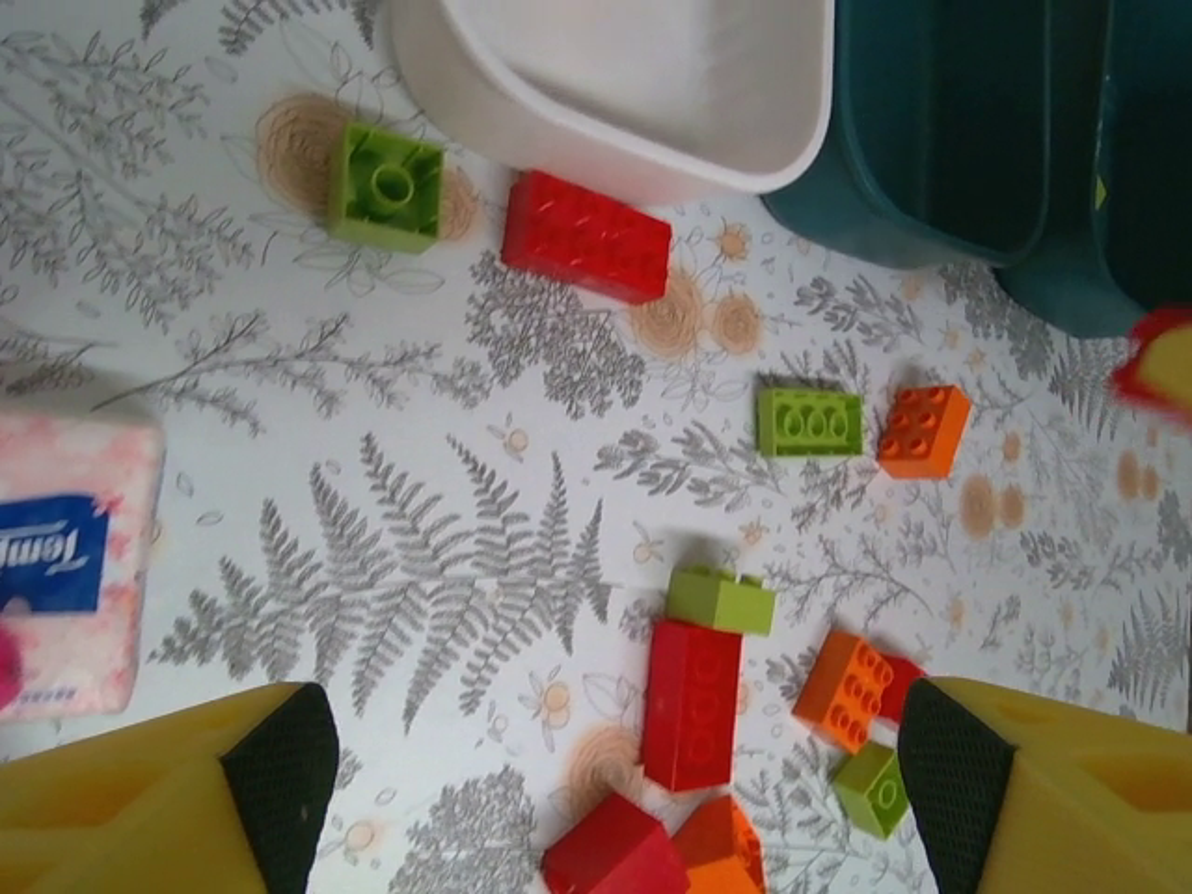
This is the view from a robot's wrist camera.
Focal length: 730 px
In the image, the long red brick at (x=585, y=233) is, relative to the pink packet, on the right.
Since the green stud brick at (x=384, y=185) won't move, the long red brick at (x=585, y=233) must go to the left in the image to meet it.
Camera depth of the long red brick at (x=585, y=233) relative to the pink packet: farther.
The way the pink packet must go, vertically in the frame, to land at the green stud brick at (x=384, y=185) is up.
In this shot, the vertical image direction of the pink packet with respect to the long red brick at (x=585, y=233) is down.
